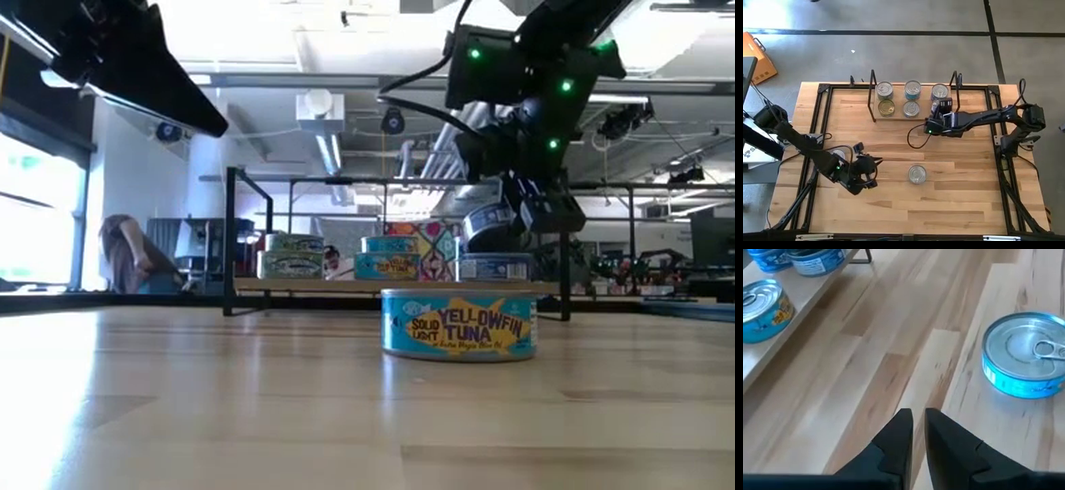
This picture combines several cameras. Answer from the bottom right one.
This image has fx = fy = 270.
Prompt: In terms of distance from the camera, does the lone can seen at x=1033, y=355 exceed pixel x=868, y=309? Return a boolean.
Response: false

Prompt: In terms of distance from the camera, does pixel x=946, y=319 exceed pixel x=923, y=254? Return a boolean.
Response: false

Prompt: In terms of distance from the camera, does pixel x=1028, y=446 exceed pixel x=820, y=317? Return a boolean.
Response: false

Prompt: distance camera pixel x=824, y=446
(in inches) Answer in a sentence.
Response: The camera sees pixel x=824, y=446 at a depth of 10.5 inches.

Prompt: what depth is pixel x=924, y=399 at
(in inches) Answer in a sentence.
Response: The range from the camera to pixel x=924, y=399 is 10.9 inches.

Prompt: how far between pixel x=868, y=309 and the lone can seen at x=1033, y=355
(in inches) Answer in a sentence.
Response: The Euclidean distance from pixel x=868, y=309 to the lone can seen at x=1033, y=355 measures 9.3 inches.

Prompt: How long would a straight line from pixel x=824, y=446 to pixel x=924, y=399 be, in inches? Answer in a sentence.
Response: Pixel x=824, y=446 and pixel x=924, y=399 sit about 4.4 inches from each other.

